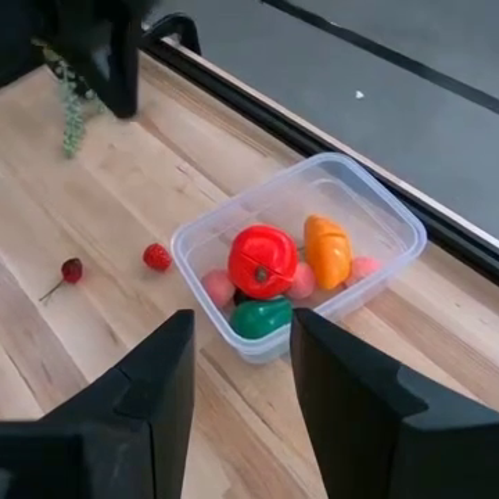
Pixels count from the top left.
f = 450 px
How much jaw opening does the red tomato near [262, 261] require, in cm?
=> 5.4 centimetres
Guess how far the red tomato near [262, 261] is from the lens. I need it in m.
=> 0.354 metres
